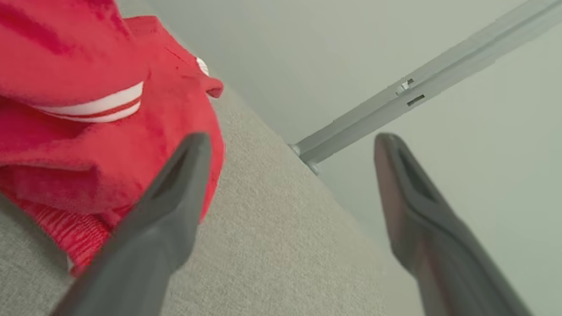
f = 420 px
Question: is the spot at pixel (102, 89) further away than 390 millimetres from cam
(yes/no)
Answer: no

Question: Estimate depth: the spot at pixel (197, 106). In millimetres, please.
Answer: 244 millimetres

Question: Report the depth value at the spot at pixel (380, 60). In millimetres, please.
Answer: 732 millimetres

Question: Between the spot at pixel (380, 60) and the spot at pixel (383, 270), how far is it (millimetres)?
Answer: 378 millimetres

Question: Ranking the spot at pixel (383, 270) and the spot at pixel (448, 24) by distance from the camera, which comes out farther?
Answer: the spot at pixel (448, 24)

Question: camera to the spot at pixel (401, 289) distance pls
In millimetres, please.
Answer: 546 millimetres

